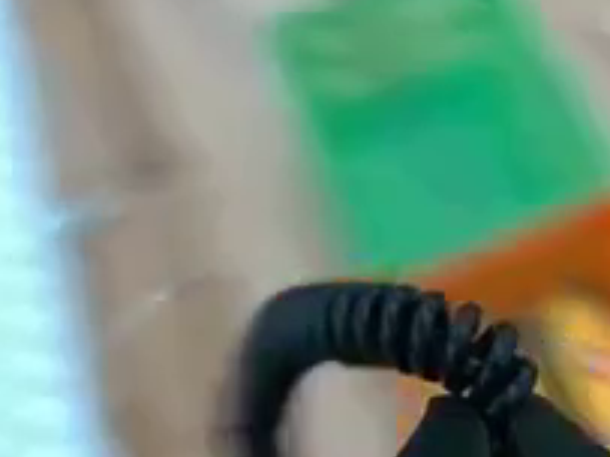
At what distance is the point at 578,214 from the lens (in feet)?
1.224

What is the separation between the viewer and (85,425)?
279 millimetres

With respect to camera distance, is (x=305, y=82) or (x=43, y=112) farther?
(x=43, y=112)

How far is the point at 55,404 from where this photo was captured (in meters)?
0.283

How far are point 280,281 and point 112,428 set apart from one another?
0.323 ft

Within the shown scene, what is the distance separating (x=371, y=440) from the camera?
1.317ft

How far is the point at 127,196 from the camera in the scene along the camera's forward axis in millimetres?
499

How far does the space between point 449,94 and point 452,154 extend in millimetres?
37

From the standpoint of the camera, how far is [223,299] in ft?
1.490

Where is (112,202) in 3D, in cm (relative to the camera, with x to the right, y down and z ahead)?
(-9.4, -1.2, 49.9)

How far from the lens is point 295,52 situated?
18.60 inches

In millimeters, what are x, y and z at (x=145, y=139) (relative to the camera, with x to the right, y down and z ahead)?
(-81, -45, 517)

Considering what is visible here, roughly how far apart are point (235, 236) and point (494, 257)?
0.144 m

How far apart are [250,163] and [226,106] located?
0.138 feet

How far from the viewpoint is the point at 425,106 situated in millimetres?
491

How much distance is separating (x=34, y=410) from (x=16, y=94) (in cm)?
12.9

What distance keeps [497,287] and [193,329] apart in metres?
0.144

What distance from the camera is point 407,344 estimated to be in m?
0.119

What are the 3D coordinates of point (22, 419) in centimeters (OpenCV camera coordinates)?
(-7.9, 5.4, 28.3)
